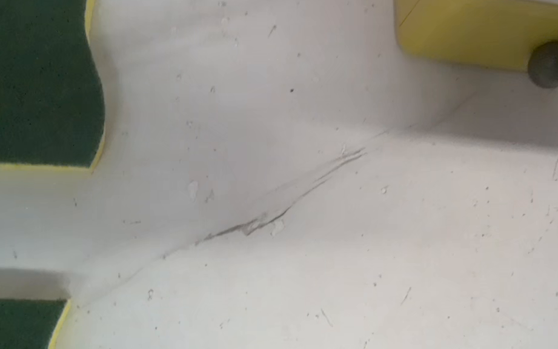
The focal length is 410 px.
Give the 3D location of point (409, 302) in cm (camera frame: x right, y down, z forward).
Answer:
(8.7, 8.0, 25.8)

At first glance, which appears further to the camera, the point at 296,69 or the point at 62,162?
the point at 296,69

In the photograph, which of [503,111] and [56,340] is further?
[503,111]

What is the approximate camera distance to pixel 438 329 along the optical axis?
10.11 inches

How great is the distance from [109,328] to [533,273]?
0.282m

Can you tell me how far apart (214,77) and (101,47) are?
6.7 cm

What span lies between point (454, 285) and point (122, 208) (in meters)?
0.217

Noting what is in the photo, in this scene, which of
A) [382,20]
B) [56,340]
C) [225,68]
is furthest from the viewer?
[382,20]

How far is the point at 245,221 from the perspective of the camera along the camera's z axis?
0.254 metres

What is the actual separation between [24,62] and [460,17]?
24.7cm

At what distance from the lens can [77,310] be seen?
23.0cm

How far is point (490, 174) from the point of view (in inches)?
11.32

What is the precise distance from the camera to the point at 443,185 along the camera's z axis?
28.0 cm

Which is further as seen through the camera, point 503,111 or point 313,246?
point 503,111

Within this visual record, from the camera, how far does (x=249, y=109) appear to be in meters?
0.270

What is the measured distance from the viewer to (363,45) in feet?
0.962

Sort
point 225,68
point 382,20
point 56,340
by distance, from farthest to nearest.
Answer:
point 382,20, point 225,68, point 56,340

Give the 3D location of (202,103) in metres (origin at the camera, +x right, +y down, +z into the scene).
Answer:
(-0.047, -0.040, 0.266)

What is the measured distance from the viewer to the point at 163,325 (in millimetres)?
235

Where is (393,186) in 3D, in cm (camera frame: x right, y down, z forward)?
(7.9, 0.8, 27.4)

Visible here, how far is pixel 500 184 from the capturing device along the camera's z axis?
28.7 cm

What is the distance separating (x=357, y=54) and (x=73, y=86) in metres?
0.178

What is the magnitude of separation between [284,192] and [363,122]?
0.239ft
